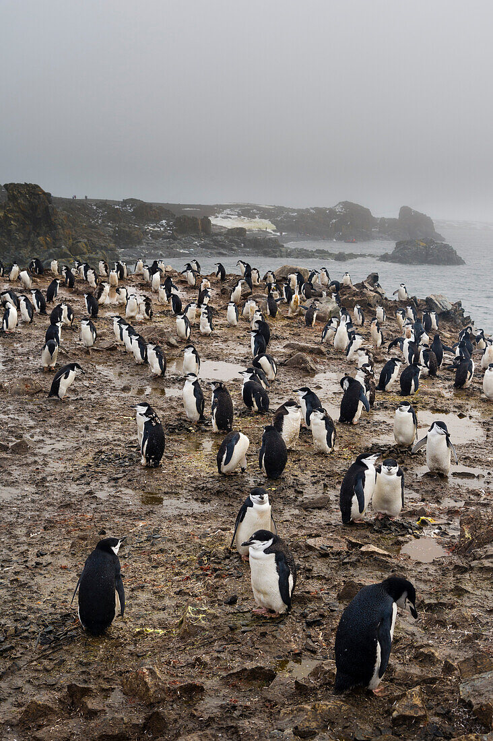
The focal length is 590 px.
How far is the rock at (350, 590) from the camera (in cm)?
507.0
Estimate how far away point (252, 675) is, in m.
4.051
